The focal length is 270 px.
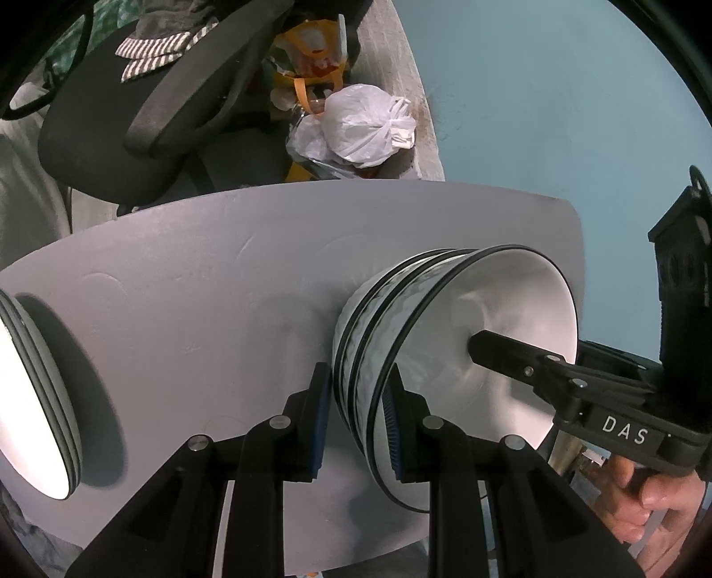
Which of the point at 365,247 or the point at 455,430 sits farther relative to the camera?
the point at 365,247

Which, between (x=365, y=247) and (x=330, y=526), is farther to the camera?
(x=330, y=526)

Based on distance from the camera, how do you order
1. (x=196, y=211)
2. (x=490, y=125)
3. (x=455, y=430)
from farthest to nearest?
1. (x=490, y=125)
2. (x=196, y=211)
3. (x=455, y=430)

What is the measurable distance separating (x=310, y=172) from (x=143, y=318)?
22.13 inches

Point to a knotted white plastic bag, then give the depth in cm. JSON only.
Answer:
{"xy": [365, 125], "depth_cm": 46.9}

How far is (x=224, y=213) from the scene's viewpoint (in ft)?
0.45

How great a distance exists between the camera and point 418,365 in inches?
5.55

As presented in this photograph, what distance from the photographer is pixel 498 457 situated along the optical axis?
0.200ft

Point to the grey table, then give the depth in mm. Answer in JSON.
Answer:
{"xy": [200, 289], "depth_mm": 138}

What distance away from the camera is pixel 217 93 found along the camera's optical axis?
28.3 cm

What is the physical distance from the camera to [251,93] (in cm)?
62.8

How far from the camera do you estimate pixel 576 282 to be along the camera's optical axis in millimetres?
243

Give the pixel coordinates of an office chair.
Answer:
[133, 110]

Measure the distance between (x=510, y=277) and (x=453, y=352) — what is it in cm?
5.4

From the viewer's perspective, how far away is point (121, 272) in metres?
0.12

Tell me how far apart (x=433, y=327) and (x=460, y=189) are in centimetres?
11.1

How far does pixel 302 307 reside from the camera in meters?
0.16

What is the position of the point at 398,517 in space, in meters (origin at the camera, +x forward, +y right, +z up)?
(0.209, 0.044, -0.220)

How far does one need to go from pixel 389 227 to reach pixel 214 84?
0.38 metres

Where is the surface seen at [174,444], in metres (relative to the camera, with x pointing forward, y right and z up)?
(0.140, -0.126, -0.101)
